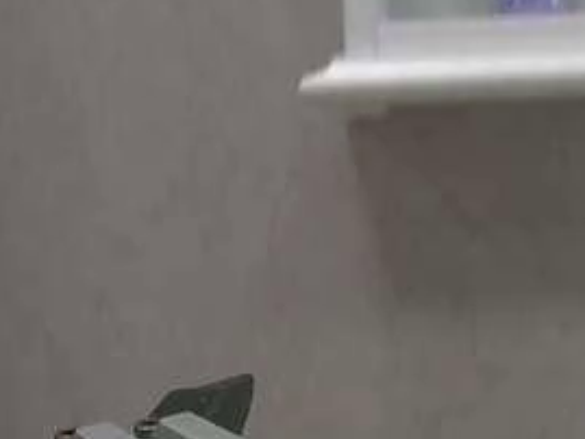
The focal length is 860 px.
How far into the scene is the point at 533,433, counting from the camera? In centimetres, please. 53.7 cm
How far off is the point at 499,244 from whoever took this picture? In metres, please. 0.537 m
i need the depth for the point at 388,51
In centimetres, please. 45.2 cm
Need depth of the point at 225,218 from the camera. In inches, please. 22.9 in
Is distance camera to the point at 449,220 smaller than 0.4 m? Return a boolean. false
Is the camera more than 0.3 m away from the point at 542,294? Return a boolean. true
